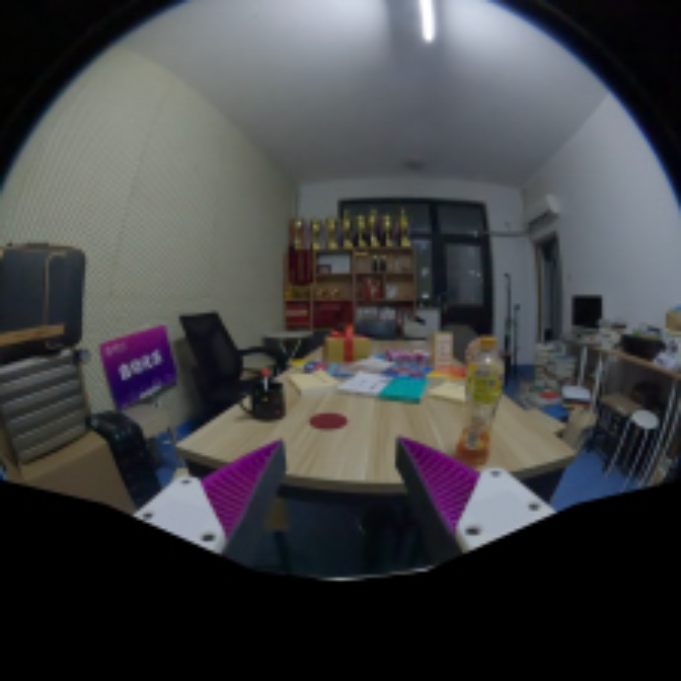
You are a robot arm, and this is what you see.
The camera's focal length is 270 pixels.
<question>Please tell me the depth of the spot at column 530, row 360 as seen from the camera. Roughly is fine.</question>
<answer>12 ft.</answer>
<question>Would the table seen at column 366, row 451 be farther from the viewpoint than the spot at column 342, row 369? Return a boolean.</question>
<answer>False</answer>
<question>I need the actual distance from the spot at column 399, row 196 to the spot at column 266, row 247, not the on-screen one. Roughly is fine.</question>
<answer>7 ft.</answer>
